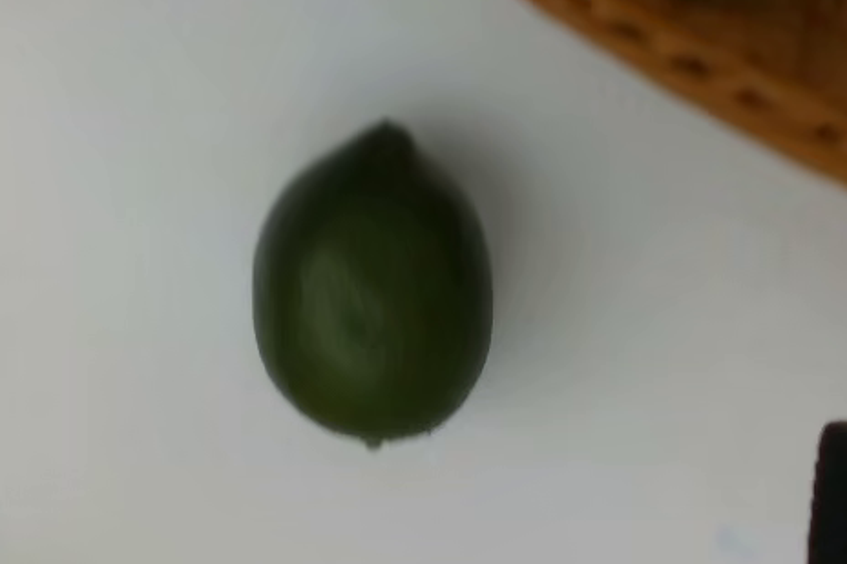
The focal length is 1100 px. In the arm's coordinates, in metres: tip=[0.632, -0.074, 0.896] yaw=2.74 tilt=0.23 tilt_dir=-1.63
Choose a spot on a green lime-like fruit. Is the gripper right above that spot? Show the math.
Green lime-like fruit: pixel (375, 285)
Going straight down, the gripper lands at: (416, 269)
Error right in the picture ~ -0.008 m
Error up in the picture ~ -0.004 m
Picture right, in the arm's axes = (cos(yaw), sin(yaw)) = (cos(2.74), sin(2.74)) = (-0.920, 0.391)
Picture up, in the arm's axes = (-sin(yaw), cos(yaw)) = (-0.391, -0.920)
Move = error right * picture right + error up * picture up = -0.008 * (-0.920, 0.391) + (-0.004) * (-0.391, -0.920) = (0.009, 0.001) m
Target = tip + move = (0.632, -0.074) + (0.009, 0.001) = (0.641, -0.073) m
Distance to move = sqrt(0.009**2 + 0.001**2) = 0.009 m
Lined up (within 0.02 m)? 0.009 < 0.02, so yes
